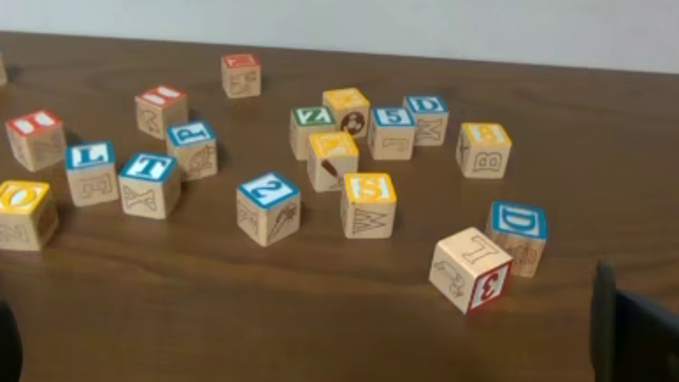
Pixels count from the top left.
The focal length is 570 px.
### If the camera wanted to lean toward the yellow-faced cube at pixel x=485, y=144, which way would it lean, right or left?
Options: right | left
right

### If a hook dragged the wooden cube at pixel x=469, y=275 horizontally until it reached the nearer side edge of the picture, would it move left or right?
Options: right | left
right

### To hold on to the yellow-faced cube at pixel x=485, y=144 with a single half-width crop, which side should I cut away, left or right?
Options: left | right
left

